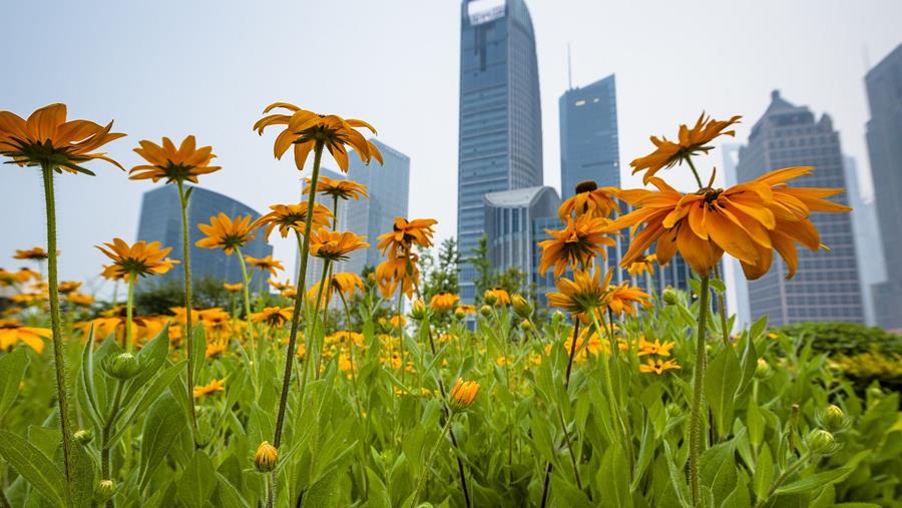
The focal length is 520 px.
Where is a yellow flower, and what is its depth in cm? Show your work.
Position in the image: (318, 133)
Endpoints: (257, 121), (381, 153)
Span in the image = √((381 - 257)² + (153 - 121)²) = 128 px
Actual span ≈ 9.2 cm
Depth = focal length × actual span / span in the image = 520 × 9.2 / 128 = 37.4 cm
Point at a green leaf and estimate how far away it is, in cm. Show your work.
Position in the image: (159, 435)
Endpoints: (140, 488), (171, 396)
Span in the image = √((171 - 140)² + (488 - 396)²) = 97 px
Actual span ≈ 7.7 cm
Depth = focal length × actual span / span in the image = 520 × 7.7 / 97 = 41.3 cm
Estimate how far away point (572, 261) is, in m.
0.528
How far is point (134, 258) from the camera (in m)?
0.499
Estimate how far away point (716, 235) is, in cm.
30.3
